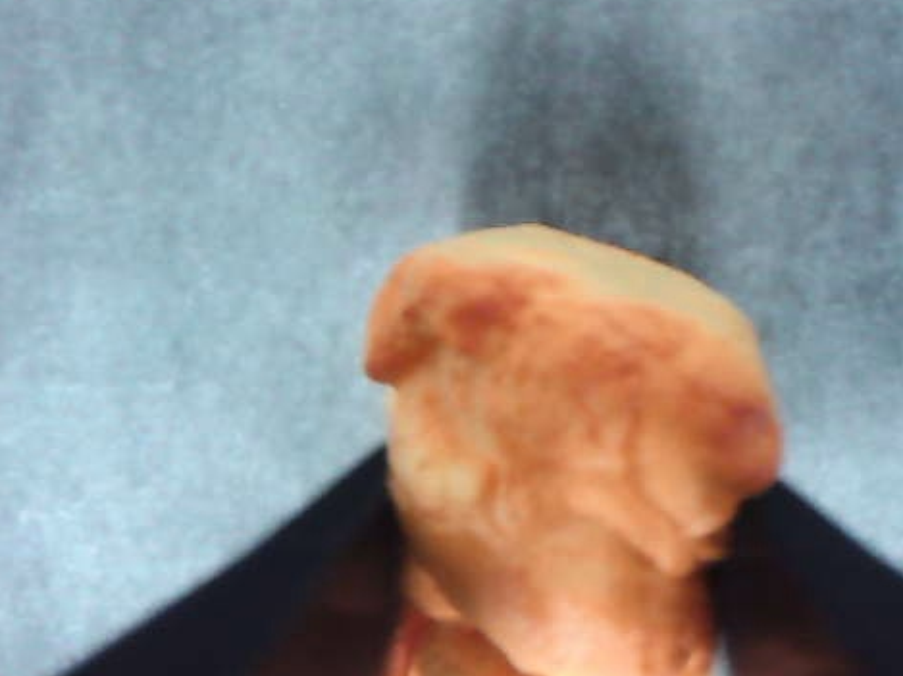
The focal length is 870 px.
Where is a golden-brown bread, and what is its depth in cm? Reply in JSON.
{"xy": [586, 430], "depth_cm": 8.4}
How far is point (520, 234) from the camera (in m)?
0.106
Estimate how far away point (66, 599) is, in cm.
16.9
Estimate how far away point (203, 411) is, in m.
0.153
